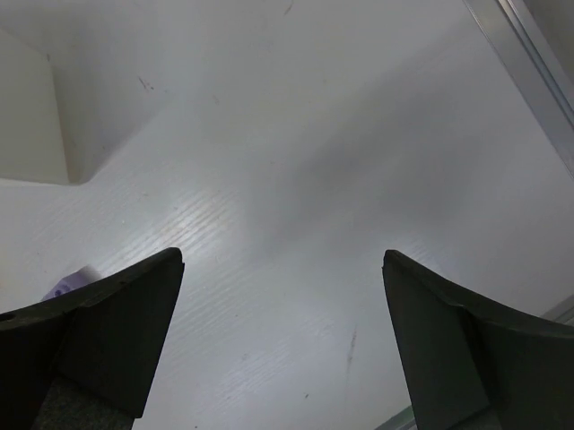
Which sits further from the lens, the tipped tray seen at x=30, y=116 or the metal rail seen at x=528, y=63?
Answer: I'd go with the metal rail.
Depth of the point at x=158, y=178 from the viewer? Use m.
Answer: About 0.269 m from the camera.
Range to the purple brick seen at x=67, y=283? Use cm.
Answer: Depth: 26.0 cm.
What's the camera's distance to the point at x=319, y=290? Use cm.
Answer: Close to 28.3 cm.
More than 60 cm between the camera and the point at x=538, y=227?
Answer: Nope.
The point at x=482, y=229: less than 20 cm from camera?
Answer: Nope.
